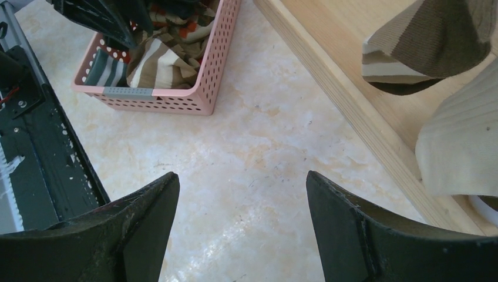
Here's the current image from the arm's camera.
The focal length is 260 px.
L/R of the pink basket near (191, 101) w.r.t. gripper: left
